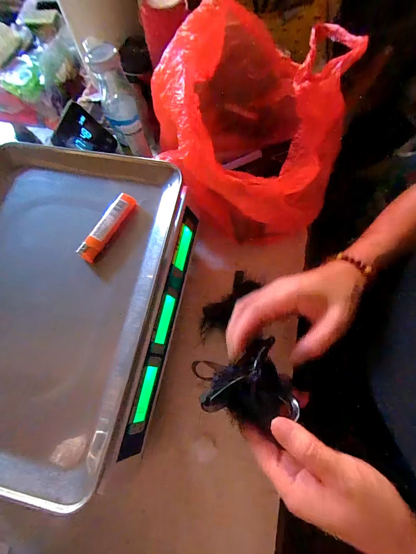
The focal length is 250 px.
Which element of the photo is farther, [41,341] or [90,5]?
[90,5]

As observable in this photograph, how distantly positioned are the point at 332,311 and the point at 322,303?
1.1cm

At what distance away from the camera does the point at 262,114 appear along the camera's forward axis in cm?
41.1

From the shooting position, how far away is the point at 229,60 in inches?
13.08

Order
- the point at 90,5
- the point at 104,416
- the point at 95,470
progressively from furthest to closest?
the point at 90,5, the point at 104,416, the point at 95,470

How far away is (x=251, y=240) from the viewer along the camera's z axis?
0.36 metres

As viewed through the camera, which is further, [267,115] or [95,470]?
[267,115]

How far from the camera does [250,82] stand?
14.37 inches

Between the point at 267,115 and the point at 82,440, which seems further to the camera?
the point at 267,115

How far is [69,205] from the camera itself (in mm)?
285

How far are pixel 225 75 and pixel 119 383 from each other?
422mm

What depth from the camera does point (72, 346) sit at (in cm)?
25.3

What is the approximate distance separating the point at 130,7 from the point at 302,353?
0.59 metres

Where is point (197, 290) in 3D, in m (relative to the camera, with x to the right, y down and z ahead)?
(-0.016, 0.019, 0.359)

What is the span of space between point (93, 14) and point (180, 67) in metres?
0.42

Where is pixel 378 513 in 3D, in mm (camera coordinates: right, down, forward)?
(107, 148, 157)

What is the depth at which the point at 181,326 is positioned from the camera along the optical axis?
1.106ft

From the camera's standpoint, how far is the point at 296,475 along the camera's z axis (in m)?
0.18

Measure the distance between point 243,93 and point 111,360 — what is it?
41.8 centimetres

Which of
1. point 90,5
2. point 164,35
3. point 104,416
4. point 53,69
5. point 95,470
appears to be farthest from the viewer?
point 53,69

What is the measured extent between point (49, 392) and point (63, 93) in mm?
1363

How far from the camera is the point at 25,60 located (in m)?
1.20

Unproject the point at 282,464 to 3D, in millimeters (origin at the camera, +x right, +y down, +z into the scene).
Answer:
(55, 139, 186)
